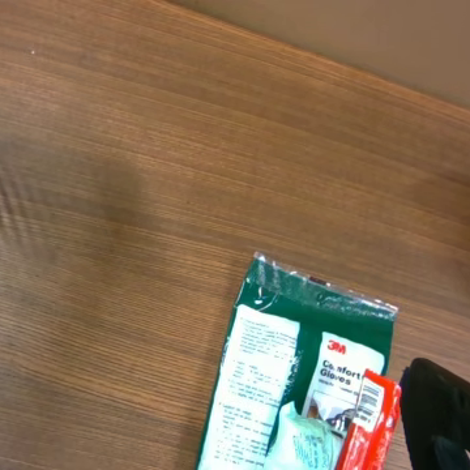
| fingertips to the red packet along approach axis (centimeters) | 14.5 |
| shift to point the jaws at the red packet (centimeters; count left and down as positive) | [-14.2, 20.8] |
